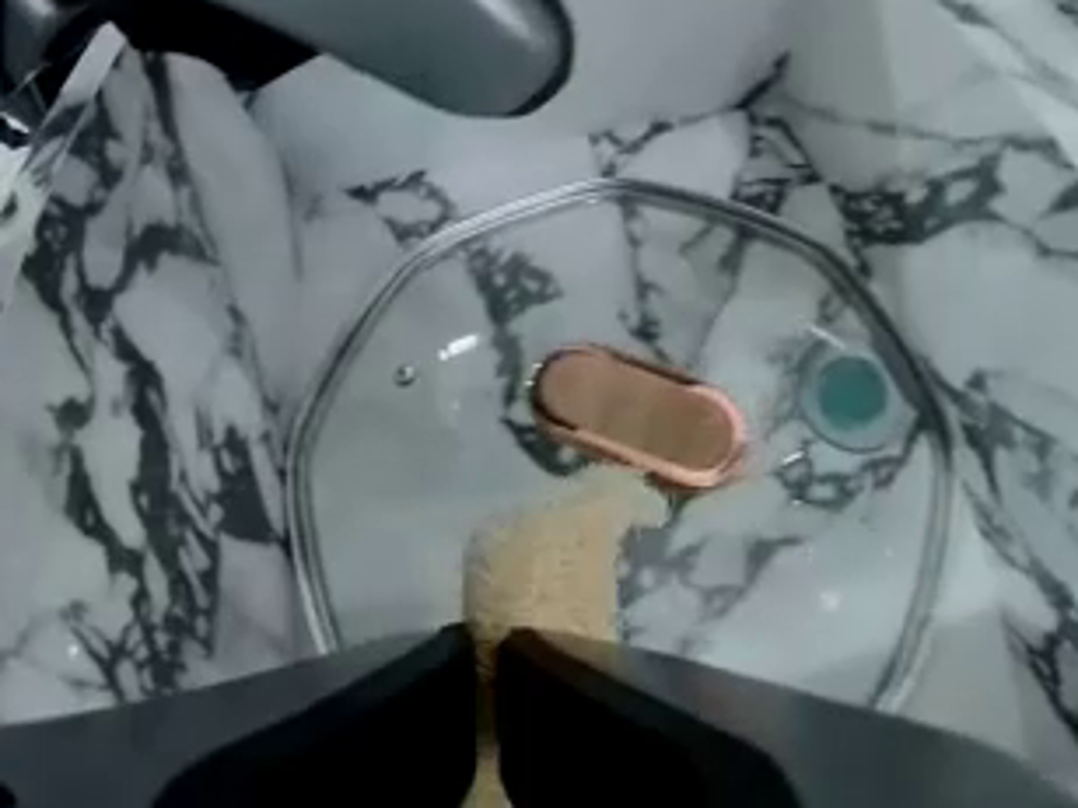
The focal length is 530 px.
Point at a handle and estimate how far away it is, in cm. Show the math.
Pixel: (642, 410)
Edges: (536, 375), (744, 457)
Size in the image = √((744 - 536)² + (457 - 375)²) = 224 px
True size ≈ 7.2 cm
Distance = focal length × true size / size in the image = 530 × 7.2 / 224 = 17.0 cm
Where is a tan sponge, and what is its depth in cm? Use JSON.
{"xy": [530, 582], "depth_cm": 11.8}
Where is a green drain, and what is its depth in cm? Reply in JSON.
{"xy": [855, 397], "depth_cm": 22.3}
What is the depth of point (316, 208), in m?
0.327
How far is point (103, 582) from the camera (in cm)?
12.5
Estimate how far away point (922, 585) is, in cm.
18.3
